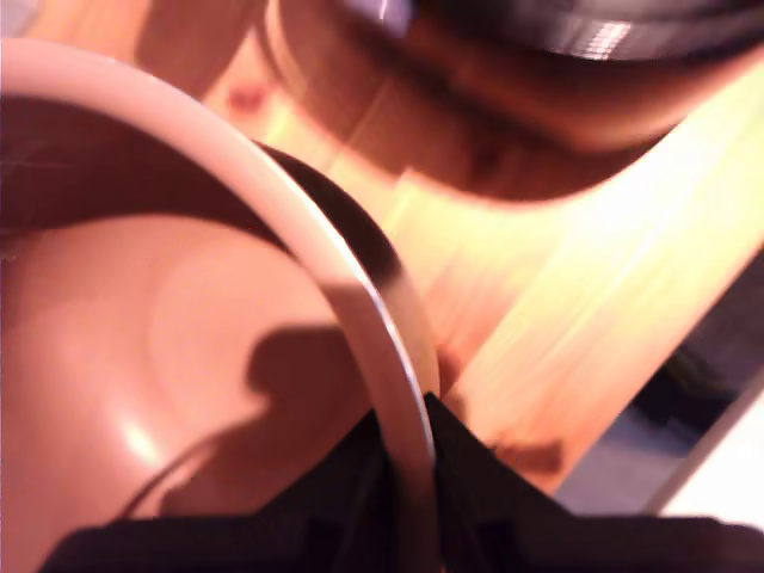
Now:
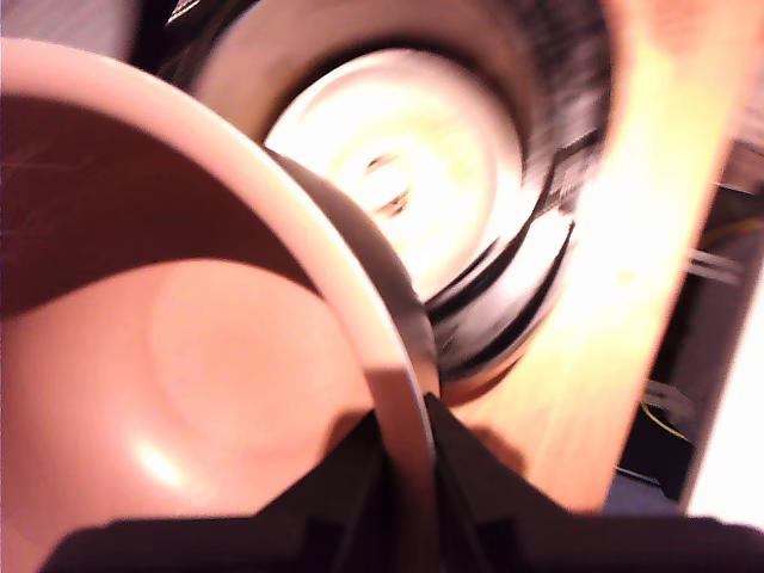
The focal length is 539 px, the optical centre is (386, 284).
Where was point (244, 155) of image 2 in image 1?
moved
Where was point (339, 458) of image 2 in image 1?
on the gripper
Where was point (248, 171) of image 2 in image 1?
moved
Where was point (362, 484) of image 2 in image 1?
on the gripper
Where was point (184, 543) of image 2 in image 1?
on the gripper
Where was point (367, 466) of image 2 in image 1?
on the gripper
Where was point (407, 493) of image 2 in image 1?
on the gripper
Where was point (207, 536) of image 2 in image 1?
on the gripper
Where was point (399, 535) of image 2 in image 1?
on the gripper
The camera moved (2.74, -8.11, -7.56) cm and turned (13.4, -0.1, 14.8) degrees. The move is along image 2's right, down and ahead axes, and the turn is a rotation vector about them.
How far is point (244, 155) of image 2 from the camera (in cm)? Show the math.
Match in image 1: it moved, so can't triangulate
Depth ≈ 8.9 cm
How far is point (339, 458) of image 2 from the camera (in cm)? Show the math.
Match in image 1: it moves with the camera, so can't triangulate
Depth ≈ 9.8 cm
